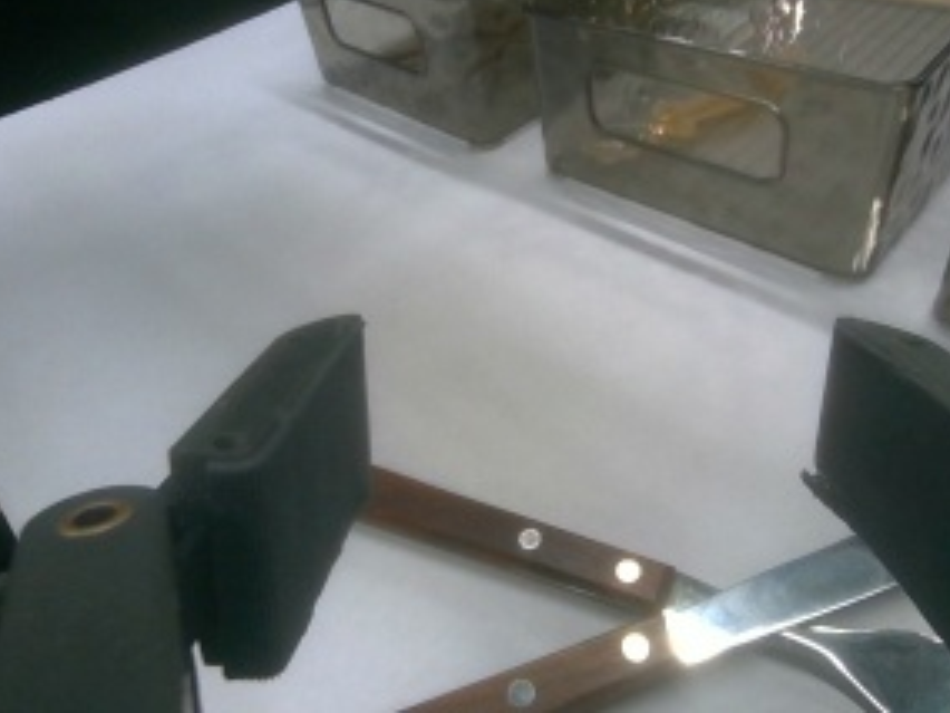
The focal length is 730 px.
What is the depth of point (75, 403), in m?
0.264
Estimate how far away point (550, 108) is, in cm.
31.0
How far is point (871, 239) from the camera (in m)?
0.246
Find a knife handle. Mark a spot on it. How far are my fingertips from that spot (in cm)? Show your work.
Where the fingertips would meet: pixel (584, 354), depth ~ 11.2 cm
Knife handle: pixel (413, 507), depth ~ 20.3 cm
Forward = object depth - fingertip depth = 20.3 - 11.2 = 9.1 cm
Right of the fingertips ~ -4.1 cm
Down from the fingertips ~ 4.8 cm
Straight-line distance = sqrt(forward**2 + right**2 + down**2) = sqrt(9.1**2 + (-4.1)**2 + 4.8**2) = 11.1 cm
